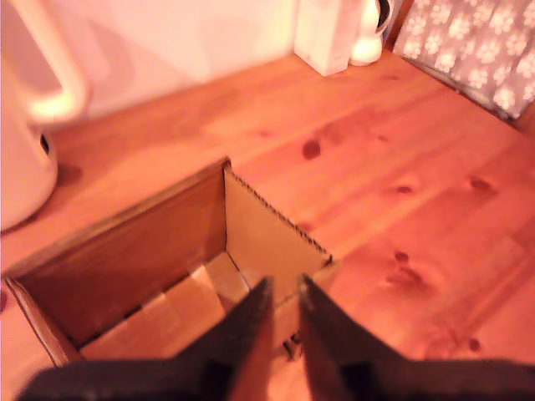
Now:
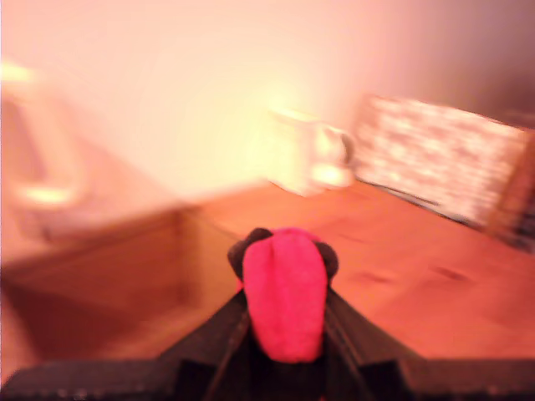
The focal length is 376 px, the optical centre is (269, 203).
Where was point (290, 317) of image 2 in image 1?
moved
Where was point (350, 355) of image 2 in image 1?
on the gripper
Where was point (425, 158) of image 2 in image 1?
[472, 31]
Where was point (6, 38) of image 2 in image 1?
out of view
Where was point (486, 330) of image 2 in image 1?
[497, 247]
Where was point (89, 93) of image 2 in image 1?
out of view
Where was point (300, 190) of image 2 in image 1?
[322, 67]
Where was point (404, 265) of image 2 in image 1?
[427, 169]
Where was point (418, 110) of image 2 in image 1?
out of view
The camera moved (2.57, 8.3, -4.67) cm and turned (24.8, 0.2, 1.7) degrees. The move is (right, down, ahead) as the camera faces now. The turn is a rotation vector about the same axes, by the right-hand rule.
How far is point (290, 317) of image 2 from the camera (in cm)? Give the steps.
In image 1: it moved, so can't triangulate
Depth by eye ≈ 9.0 cm
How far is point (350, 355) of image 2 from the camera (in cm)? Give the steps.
In image 1: it moves with the camera, so can't triangulate
Depth by eye ≈ 7.8 cm
